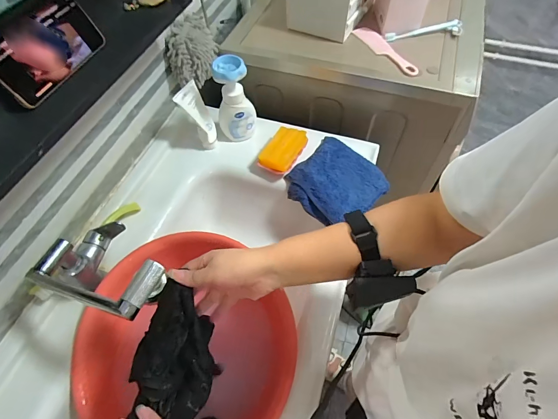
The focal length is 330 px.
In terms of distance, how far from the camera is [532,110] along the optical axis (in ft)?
6.607

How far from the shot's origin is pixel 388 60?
76.9cm

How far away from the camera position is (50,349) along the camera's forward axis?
0.554 metres

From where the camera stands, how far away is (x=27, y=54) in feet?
1.371

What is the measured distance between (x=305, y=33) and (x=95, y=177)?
59.2cm

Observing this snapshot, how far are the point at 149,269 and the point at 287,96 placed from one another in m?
0.619

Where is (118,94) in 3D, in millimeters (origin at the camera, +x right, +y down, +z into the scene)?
(-298, -212, 610)

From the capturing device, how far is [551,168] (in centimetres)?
21.0

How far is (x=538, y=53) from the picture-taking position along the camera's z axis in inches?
70.34

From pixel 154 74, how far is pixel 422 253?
0.673 metres

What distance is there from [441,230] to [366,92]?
510 mm

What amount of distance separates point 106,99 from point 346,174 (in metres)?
0.487

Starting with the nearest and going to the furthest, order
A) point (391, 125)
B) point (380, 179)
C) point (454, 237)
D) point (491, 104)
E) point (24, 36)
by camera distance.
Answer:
1. point (454, 237)
2. point (24, 36)
3. point (380, 179)
4. point (391, 125)
5. point (491, 104)

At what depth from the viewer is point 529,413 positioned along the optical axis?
7.54 inches

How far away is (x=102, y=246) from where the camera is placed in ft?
1.875

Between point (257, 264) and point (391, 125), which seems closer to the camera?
point (257, 264)

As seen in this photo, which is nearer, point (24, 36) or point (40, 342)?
point (24, 36)

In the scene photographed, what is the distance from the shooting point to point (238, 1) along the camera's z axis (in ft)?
3.164

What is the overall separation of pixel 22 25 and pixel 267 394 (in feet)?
2.031

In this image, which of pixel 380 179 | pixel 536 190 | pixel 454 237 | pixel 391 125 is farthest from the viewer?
pixel 391 125

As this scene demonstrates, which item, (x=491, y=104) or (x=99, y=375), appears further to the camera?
(x=491, y=104)

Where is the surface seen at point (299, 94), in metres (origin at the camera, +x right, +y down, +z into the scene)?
(0.053, -0.295, 0.846)

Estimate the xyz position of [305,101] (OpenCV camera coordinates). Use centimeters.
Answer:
(6.8, -28.2, 86.1)
